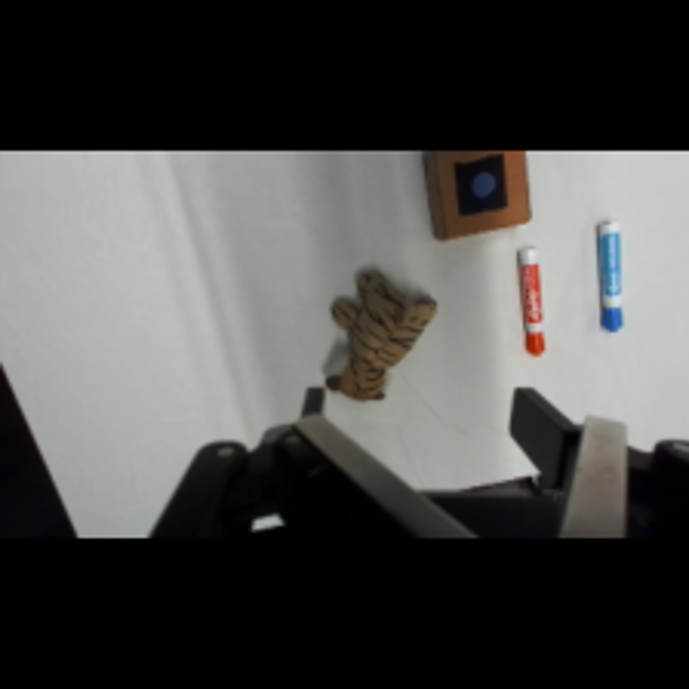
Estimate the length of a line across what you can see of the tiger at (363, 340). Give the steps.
Actual size ≈ 14.1 cm
Endpoints: (334, 388), (398, 286)
Apparent size = √((398 - 334)² + (388 - 286)²) = 120 px
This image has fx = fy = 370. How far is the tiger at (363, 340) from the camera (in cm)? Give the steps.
Distance from the camera = focal length · actual size / apparent size = 370 · 14.1 / 120 = 43.5 cm
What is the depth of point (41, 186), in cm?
38.7
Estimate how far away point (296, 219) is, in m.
0.405
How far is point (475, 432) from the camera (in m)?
0.473
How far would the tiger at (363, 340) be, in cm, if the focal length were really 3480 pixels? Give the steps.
Distance from the camera = focal length · actual size / apparent size = 3480 · 14.1 / 120 = 408.9 cm
